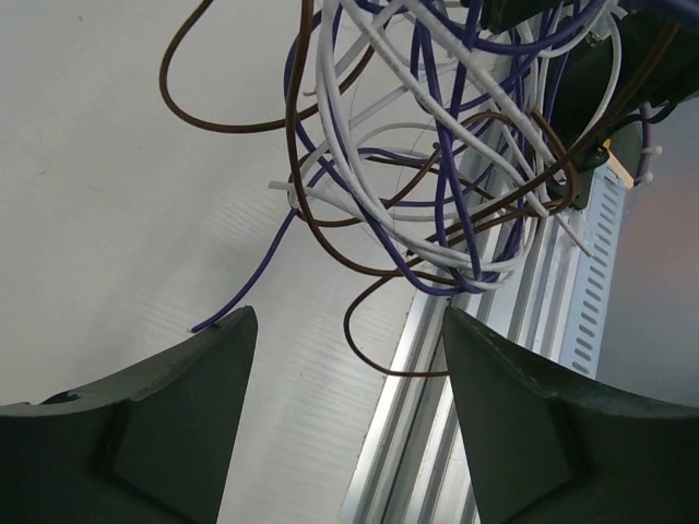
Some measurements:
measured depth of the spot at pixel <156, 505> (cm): 7.7
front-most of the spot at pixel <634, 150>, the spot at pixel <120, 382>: spot at pixel <120, 382>
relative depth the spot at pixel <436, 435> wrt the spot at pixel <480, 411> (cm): 16.9
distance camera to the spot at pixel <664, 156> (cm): 43.9
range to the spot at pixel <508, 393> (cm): 8.7
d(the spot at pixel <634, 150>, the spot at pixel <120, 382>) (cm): 48.7
